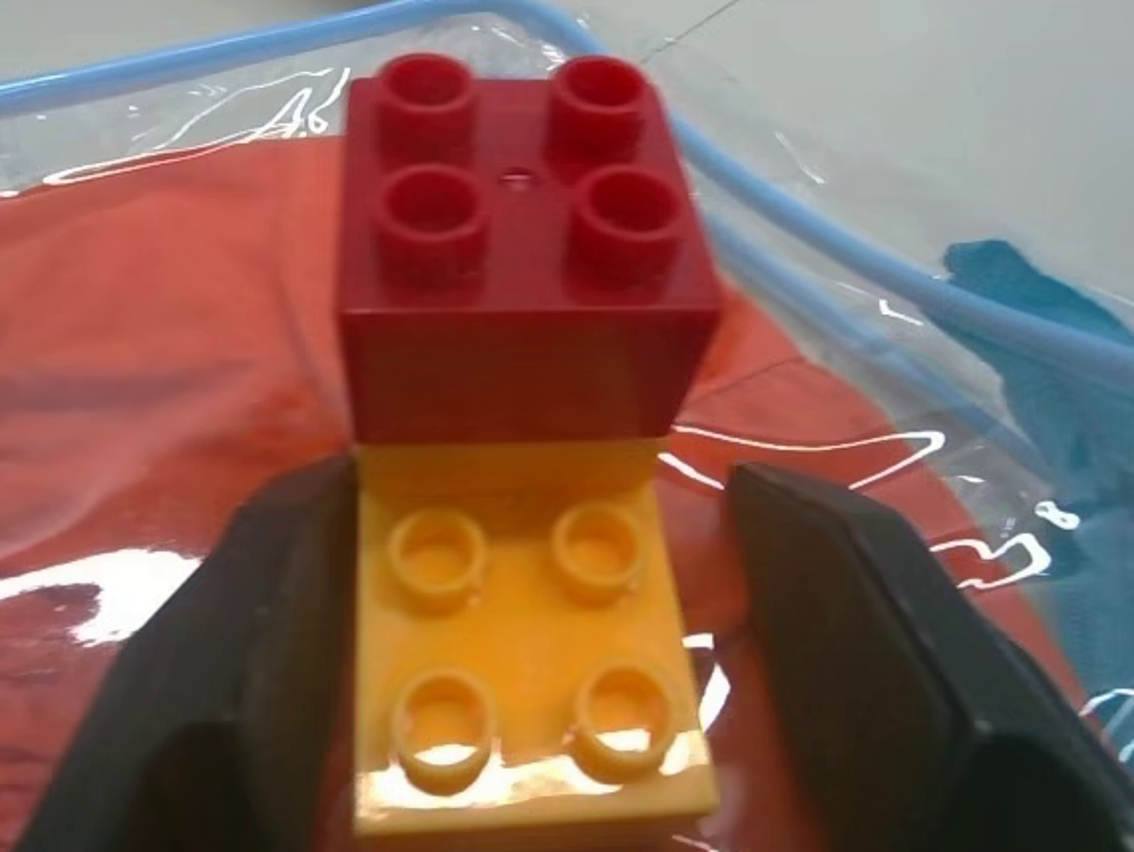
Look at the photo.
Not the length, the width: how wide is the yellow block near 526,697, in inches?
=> Around 1.3 in across.
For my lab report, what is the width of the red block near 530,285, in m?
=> 0.035 m wide.
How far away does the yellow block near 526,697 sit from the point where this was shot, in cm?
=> Approximately 7.5 cm.
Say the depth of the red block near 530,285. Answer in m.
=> Looks like 0.071 m.
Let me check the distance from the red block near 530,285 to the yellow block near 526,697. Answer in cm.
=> I'd say 3.9 cm.
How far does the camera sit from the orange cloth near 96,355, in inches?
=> It's about 4.2 in away.
